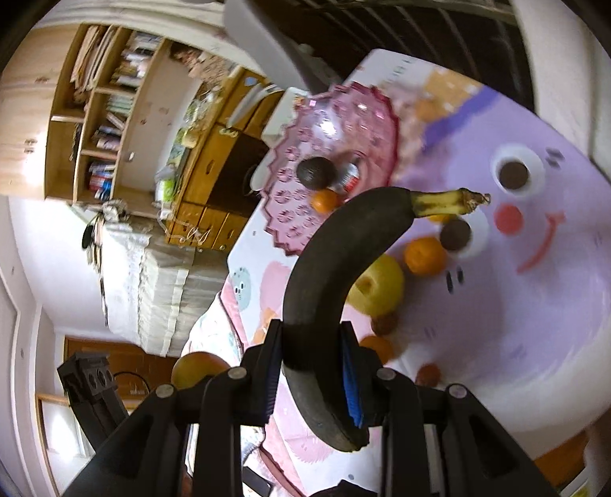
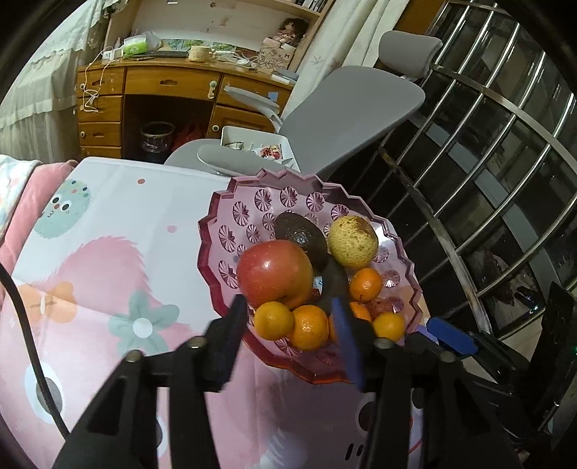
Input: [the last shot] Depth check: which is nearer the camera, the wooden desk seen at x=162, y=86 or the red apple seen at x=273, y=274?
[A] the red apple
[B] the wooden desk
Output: A
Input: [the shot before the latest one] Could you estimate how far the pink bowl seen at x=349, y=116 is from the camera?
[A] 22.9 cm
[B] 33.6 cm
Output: B
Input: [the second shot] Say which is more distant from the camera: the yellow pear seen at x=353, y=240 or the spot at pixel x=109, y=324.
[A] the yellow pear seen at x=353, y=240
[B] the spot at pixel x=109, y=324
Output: A
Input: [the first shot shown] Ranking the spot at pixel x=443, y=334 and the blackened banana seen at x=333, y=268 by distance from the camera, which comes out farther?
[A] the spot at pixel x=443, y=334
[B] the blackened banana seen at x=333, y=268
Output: A
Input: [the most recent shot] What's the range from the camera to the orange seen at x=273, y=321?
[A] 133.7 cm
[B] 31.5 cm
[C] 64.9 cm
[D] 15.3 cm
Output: D
